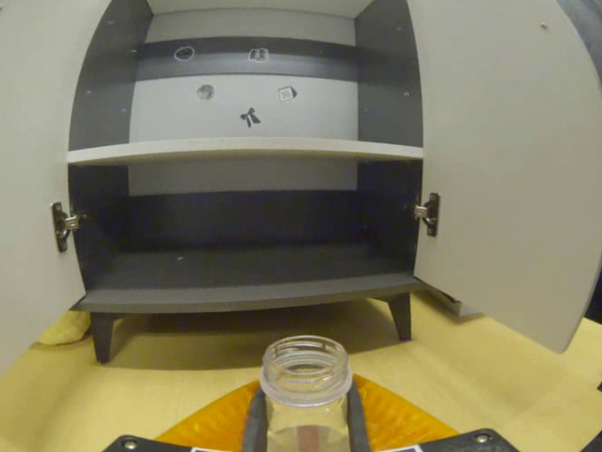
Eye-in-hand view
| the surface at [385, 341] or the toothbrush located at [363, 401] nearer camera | Toothbrush not visible. |
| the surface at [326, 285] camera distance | 38 centimeters. |
